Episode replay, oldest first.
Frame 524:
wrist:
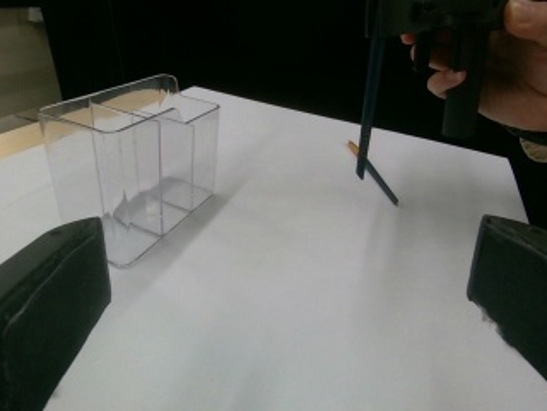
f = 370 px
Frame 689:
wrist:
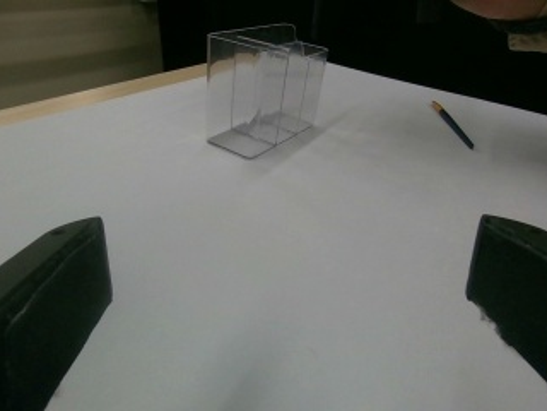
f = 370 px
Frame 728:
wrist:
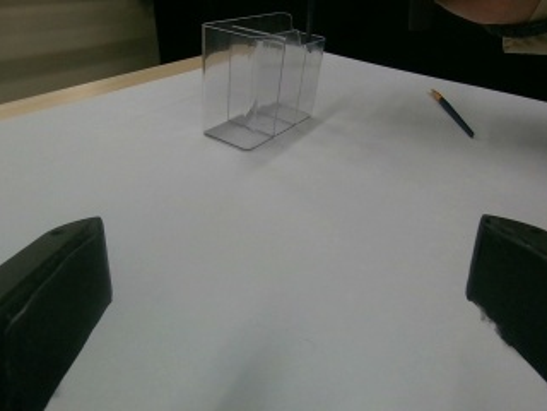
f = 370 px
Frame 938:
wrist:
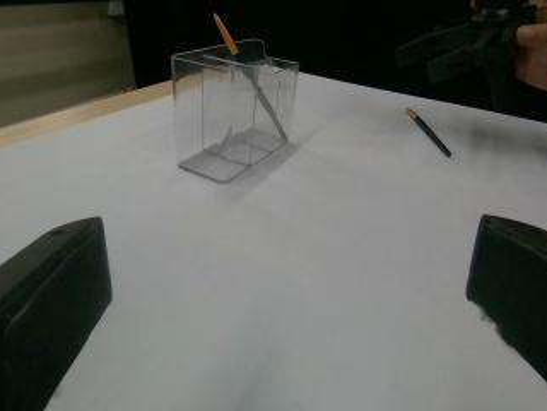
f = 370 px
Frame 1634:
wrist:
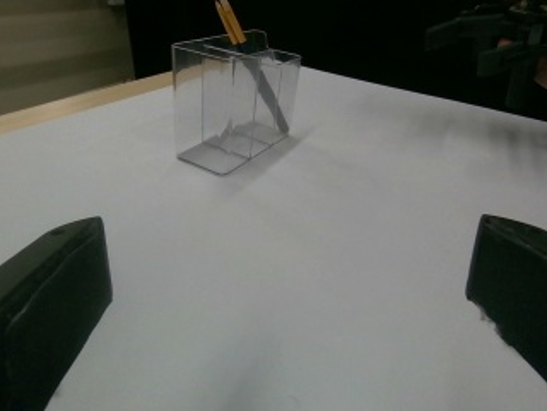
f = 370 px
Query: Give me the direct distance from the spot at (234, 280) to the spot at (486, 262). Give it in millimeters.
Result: Approximately 158 mm
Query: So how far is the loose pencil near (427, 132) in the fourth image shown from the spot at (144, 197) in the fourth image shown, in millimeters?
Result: Approximately 357 mm
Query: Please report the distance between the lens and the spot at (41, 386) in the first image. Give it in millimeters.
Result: Approximately 61 mm
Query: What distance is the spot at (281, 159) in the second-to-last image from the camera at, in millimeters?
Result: Approximately 383 mm
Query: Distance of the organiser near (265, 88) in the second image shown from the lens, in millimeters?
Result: Approximately 320 mm
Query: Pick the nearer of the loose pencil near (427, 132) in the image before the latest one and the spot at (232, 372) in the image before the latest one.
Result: The spot at (232, 372) in the image before the latest one
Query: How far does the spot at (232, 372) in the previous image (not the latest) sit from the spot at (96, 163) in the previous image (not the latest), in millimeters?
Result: Approximately 249 mm
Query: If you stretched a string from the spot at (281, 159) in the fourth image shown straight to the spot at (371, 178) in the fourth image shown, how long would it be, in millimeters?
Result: Approximately 91 mm
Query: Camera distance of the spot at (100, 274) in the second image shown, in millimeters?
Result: Approximately 83 mm
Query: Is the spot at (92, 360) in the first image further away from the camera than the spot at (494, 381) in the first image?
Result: No
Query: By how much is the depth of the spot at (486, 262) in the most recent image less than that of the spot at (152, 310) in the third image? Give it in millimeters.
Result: 99 mm
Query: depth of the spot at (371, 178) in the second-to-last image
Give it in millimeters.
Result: Approximately 367 mm
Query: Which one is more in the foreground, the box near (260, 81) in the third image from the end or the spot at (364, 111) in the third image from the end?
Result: The box near (260, 81) in the third image from the end
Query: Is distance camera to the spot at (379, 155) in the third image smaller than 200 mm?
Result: No
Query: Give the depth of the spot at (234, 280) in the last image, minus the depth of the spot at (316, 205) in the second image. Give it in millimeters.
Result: -73 mm
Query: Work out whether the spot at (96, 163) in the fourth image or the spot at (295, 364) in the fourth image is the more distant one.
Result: The spot at (96, 163) in the fourth image
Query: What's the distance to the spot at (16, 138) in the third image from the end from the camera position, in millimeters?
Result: Approximately 322 mm
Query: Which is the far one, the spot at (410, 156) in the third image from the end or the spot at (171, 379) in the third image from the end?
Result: The spot at (410, 156) in the third image from the end
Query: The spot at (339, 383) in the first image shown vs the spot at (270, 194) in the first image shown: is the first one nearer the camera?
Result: Yes
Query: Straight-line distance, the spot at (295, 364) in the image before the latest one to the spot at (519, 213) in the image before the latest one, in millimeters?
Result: Approximately 267 mm
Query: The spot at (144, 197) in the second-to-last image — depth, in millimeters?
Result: Approximately 303 mm
